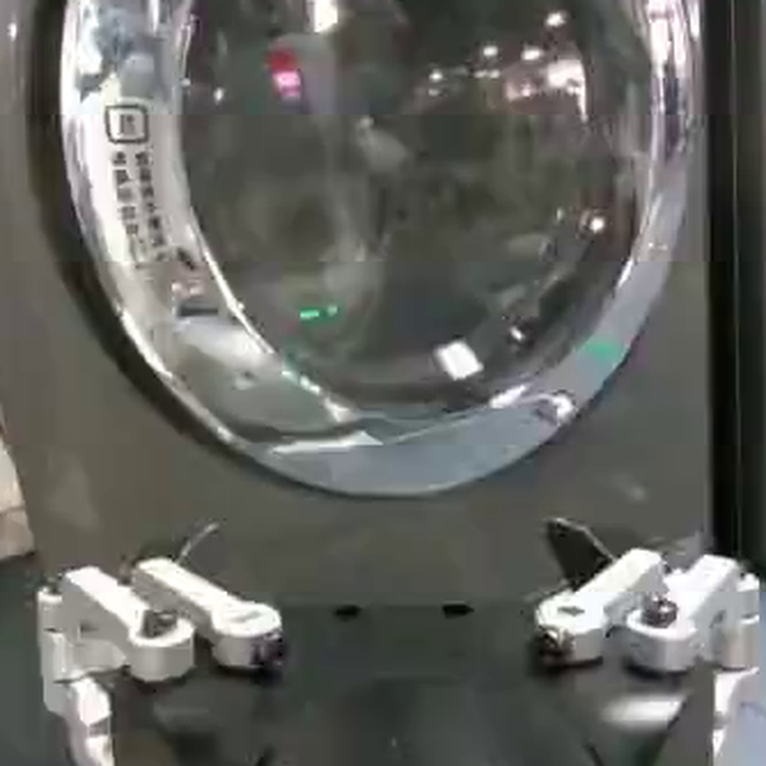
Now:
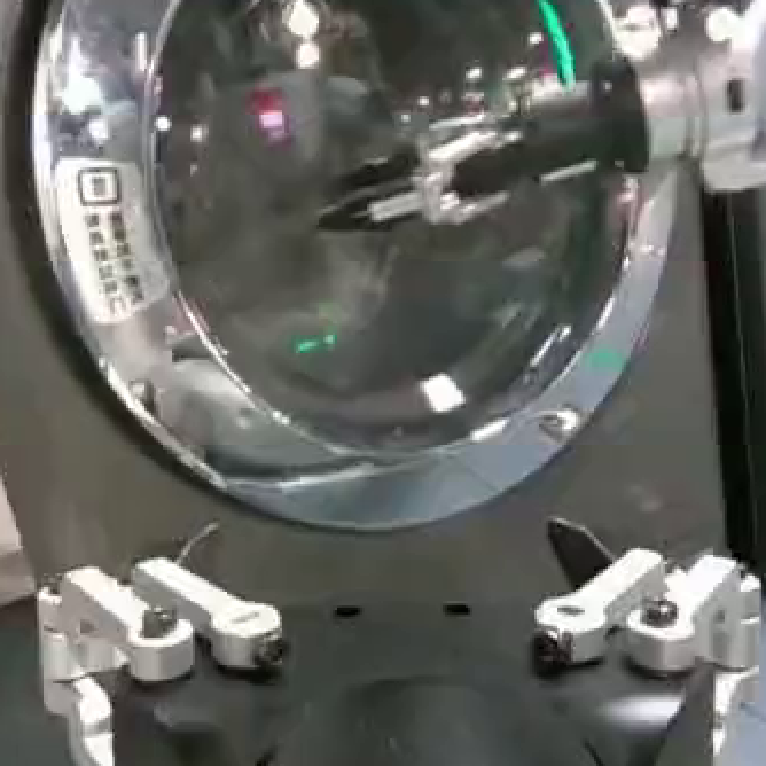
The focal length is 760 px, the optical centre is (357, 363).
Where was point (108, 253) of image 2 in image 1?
[133, 193]
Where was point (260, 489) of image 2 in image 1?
[270, 448]
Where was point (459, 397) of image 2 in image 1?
[469, 369]
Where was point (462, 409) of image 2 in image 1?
[471, 380]
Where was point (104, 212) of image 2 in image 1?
[130, 150]
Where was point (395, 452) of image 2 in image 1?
[405, 419]
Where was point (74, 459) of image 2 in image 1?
[80, 409]
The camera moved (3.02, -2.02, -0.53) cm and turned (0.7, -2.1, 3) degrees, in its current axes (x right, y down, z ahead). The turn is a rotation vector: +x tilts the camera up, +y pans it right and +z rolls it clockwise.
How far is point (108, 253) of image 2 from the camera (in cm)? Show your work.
In image 1: (133, 193)
Lens distortion: small
With the camera's turn undone = (133, 193) rotated by (-0.7, 2.1, -3) degrees = (155, 215)
Parallax in x = 155 - 108 = 47 px
Pixels from centre = 155 - 357 = -202 px
Depth = (focal length * move right - pixels from centre * move ahead) / parallax = (760 * 3.02 - (-202) * (-0.53)) / 47 = (2295.2 - 107.06) / 47 = 2188.14 / 47 = 46.6 cm
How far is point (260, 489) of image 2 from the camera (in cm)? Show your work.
In image 1: (270, 448)
Lens distortion: small
With the camera's turn undone = (270, 448) rotated by (-0.7, 2.1, -3) degrees = (303, 461)
Parallax in x = 303 - 260 = 43 px
Pixels from centre = 303 - 357 = -54 px
Depth = (focal length * move right - pixels from centre * move ahead) / parallax = (760 * 3.02 - (-54) * (-0.53)) / 43 = (2295.2 - 28.62) / 43 = 2266.58 / 43 = 52.7 cm
